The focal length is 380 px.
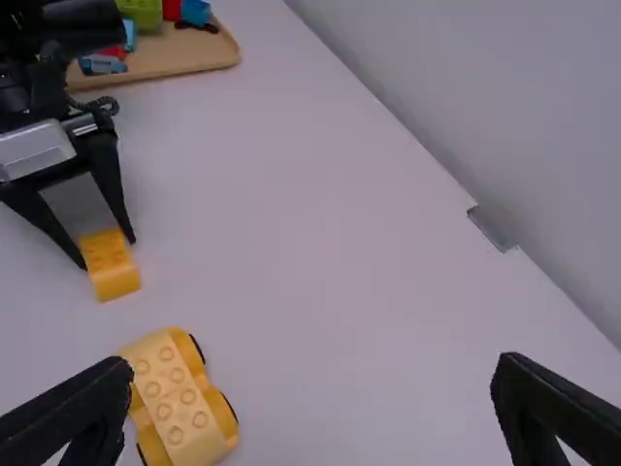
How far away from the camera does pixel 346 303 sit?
349mm

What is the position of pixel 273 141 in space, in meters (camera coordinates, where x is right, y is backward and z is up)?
(-0.045, -0.445, 0.112)

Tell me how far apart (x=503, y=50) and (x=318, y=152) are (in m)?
0.230

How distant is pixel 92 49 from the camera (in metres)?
0.298

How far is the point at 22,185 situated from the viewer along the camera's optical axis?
0.848 feet

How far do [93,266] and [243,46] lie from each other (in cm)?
39.4

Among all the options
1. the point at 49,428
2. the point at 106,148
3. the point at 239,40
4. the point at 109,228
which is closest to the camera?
the point at 49,428

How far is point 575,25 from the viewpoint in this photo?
0.355 metres

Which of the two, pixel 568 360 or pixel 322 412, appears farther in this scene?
pixel 568 360

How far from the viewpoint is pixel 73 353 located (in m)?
0.272

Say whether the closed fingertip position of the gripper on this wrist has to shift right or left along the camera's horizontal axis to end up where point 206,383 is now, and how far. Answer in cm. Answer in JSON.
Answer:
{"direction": "left", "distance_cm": 7.2}

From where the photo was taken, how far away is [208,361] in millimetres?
291

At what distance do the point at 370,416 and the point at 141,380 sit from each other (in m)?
0.172

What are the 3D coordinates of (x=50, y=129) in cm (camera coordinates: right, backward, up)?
(-14.9, -21.5, 6.2)

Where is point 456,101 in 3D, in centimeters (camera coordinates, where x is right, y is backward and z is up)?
(18.3, -47.9, 17.2)

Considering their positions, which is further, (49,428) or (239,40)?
(239,40)

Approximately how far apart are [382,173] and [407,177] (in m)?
0.032

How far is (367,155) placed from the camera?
47.3 cm

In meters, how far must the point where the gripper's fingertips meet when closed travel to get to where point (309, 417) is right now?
0.216

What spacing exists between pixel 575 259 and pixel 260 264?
353 millimetres

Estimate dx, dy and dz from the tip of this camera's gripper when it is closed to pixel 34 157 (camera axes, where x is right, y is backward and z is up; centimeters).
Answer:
(-15.9, -12.0, 8.0)

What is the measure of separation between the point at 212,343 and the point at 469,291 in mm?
260

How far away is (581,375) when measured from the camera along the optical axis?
368 mm

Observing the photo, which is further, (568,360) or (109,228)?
(568,360)

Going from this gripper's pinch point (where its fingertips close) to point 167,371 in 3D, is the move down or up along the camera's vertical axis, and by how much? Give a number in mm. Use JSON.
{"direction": "down", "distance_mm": 52}

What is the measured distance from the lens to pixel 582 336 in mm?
396

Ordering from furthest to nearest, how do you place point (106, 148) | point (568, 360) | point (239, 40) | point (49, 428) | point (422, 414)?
point (239, 40)
point (568, 360)
point (422, 414)
point (106, 148)
point (49, 428)
